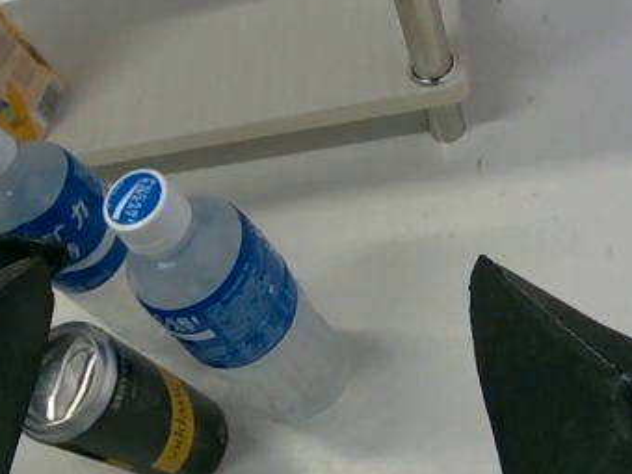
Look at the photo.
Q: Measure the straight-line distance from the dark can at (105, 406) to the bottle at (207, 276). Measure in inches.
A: approx. 3.1 in
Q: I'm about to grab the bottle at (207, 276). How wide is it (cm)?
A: approx. 6.0 cm
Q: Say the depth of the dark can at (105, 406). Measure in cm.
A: approx. 32.7 cm
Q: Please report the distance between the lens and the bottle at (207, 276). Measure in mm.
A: approx. 312 mm
